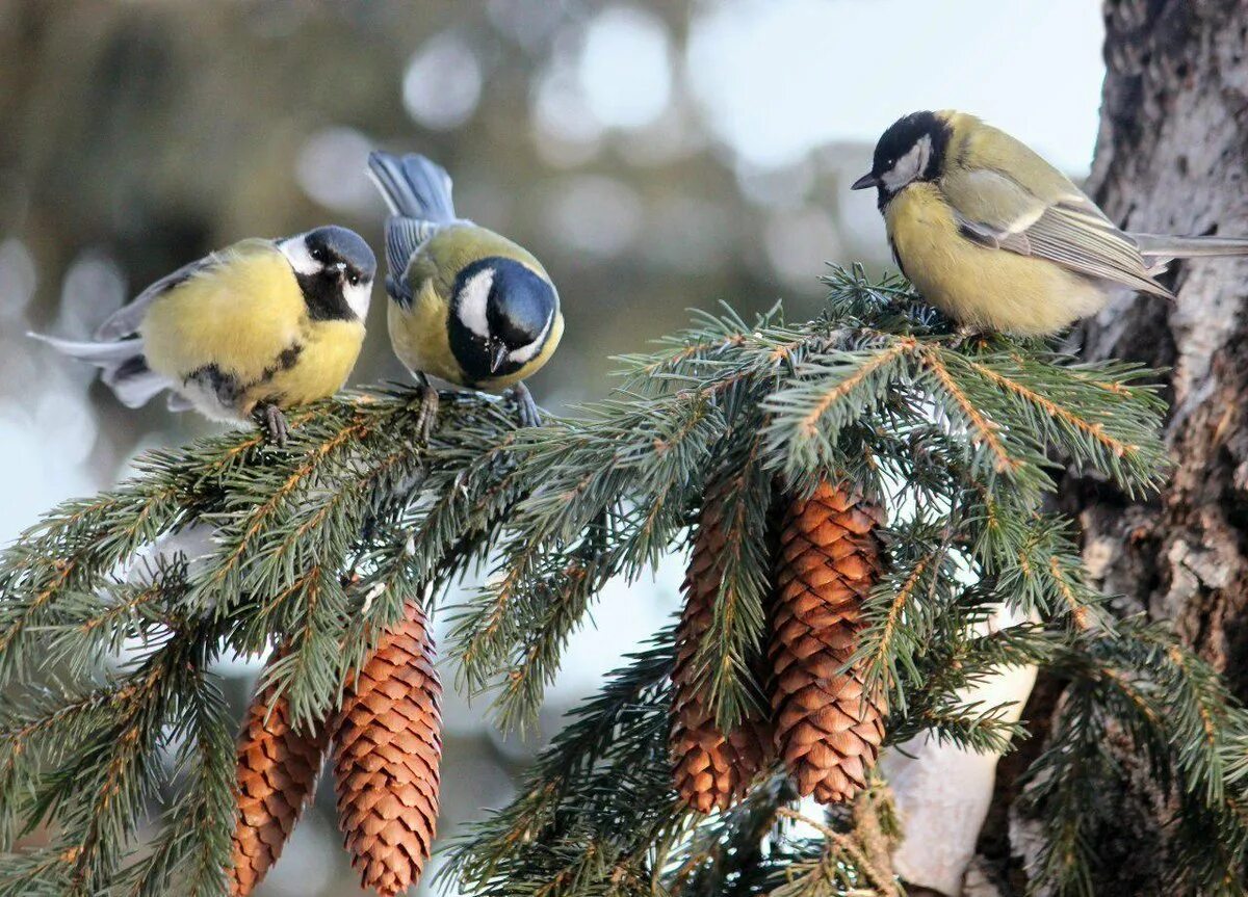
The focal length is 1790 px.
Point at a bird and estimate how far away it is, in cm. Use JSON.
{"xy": [241, 330], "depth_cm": 74.0}
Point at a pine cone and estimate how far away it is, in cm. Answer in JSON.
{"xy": [691, 716], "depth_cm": 53.1}
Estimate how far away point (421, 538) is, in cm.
59.1
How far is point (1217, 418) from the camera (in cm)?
66.3
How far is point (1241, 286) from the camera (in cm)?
68.3
